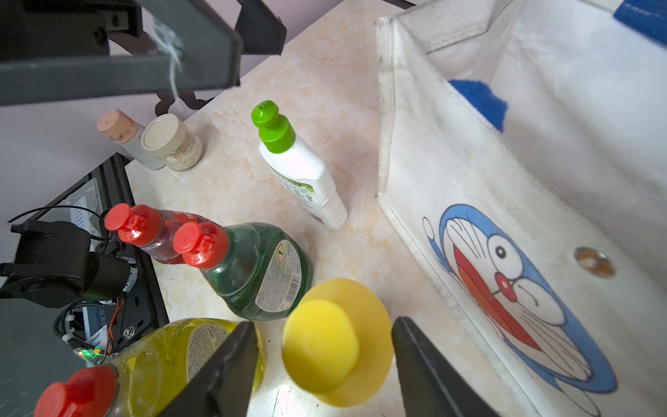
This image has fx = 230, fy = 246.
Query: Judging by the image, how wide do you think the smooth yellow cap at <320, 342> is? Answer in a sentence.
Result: In reality, the smooth yellow cap at <320, 342> is 2.7 cm wide.
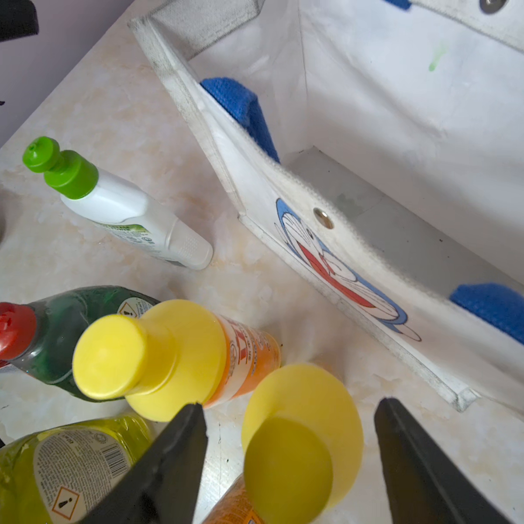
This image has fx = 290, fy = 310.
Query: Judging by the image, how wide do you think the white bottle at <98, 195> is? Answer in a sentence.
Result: In reality, the white bottle at <98, 195> is 4.5 cm wide.
